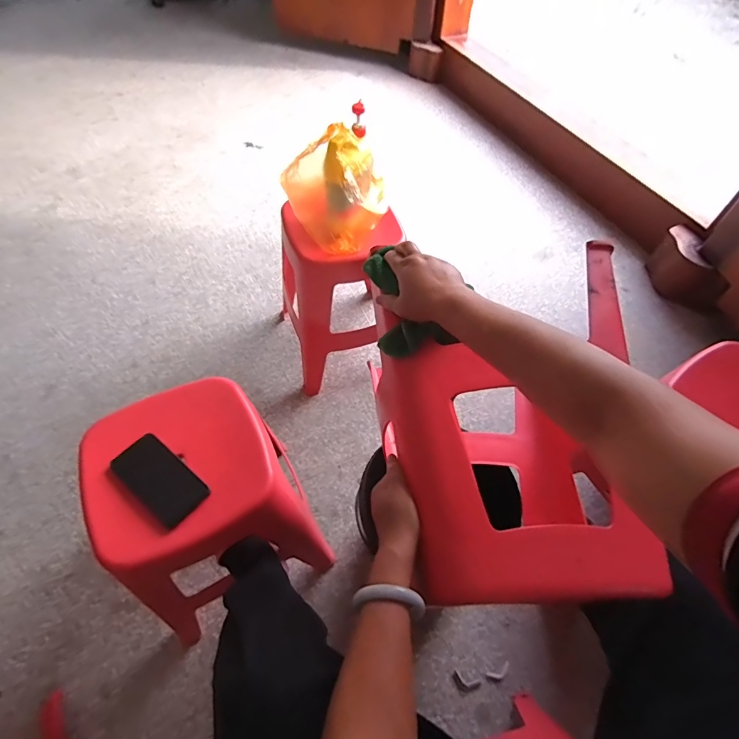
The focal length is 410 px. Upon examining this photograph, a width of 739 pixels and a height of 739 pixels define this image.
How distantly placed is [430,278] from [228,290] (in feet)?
3.876

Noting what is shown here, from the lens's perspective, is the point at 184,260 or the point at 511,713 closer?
the point at 511,713

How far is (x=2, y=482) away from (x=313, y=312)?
91.0 centimetres

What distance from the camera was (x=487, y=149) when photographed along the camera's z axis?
2.146m

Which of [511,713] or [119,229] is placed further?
[119,229]

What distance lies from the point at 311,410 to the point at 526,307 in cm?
86.0

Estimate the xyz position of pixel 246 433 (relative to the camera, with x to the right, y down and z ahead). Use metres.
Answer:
(-0.210, 0.108, 0.703)

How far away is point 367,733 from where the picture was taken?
1.107ft

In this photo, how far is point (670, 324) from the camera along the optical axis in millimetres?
1471

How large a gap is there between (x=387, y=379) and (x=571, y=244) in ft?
4.998

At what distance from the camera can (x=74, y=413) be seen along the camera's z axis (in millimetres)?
1193

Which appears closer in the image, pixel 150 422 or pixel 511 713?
pixel 150 422

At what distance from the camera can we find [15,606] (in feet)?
3.115

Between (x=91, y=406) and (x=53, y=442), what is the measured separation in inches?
5.18

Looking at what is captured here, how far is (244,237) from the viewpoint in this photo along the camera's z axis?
5.481 ft

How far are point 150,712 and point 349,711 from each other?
80.4 cm

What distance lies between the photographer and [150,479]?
2.162ft

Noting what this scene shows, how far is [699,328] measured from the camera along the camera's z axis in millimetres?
1427

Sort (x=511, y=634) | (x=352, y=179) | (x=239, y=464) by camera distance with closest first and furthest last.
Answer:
(x=239, y=464) → (x=352, y=179) → (x=511, y=634)

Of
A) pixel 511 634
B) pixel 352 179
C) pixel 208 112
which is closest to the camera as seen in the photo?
pixel 352 179

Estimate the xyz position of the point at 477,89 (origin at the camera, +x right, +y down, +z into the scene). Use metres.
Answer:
(0.601, -1.565, 2.308)

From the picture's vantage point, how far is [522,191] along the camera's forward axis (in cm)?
196.4

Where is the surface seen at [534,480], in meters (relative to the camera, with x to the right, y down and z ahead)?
(0.310, 0.209, 0.778)
